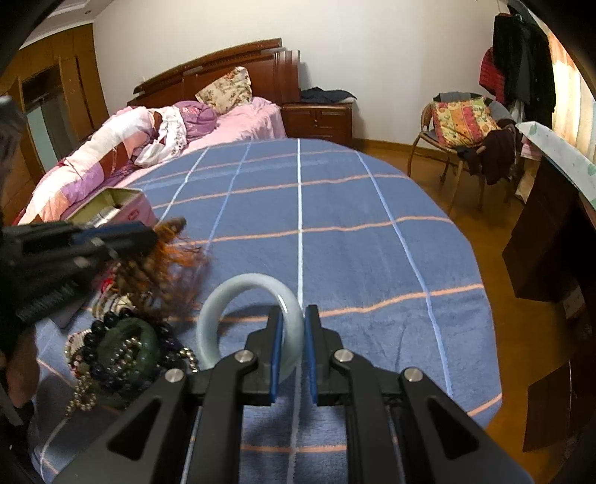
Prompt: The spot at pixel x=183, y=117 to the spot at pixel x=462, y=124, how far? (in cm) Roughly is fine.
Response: 156

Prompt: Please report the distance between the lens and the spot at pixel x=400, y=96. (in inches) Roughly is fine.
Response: 57

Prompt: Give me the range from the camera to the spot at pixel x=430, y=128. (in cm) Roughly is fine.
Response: 107

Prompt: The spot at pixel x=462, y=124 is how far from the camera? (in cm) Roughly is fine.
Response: 84

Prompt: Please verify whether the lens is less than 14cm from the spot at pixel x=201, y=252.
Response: no

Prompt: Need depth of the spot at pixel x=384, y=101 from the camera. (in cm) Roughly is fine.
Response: 153

